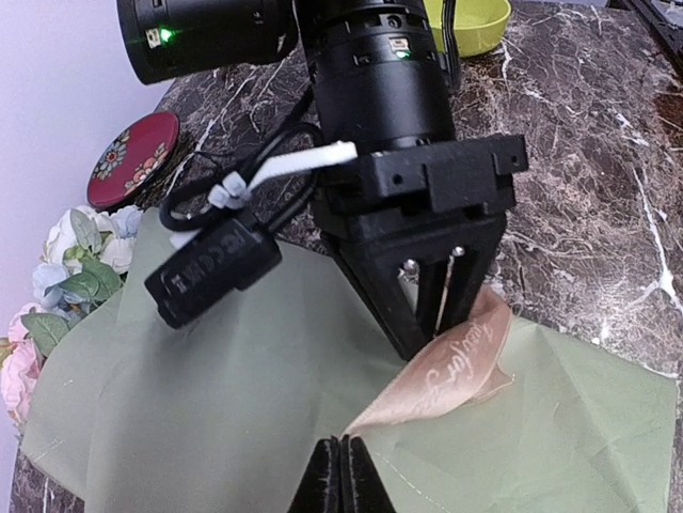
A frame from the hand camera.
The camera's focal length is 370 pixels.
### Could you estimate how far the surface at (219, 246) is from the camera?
12.2 cm

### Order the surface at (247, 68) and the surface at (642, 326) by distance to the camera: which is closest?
The surface at (642, 326)

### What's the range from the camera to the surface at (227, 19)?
10.9 cm

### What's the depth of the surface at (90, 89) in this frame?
40.5 cm

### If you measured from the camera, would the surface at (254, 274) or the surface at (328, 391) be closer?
The surface at (254, 274)

